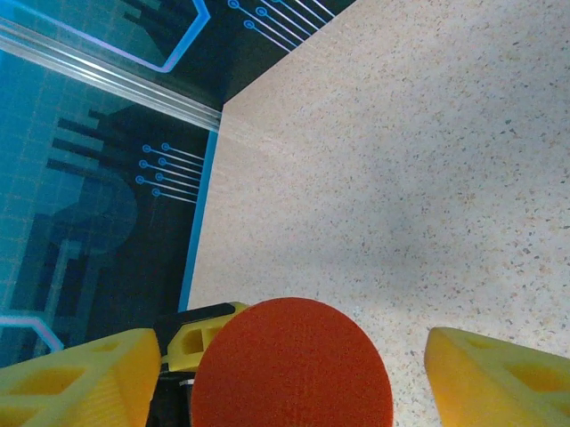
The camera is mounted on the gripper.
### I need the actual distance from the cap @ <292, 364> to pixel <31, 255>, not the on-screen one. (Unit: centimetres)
Approx. 71.5 centimeters.

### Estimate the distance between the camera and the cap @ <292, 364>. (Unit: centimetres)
Approx. 9.2 centimeters.

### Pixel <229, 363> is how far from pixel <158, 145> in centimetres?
Approx. 78.1 centimeters.

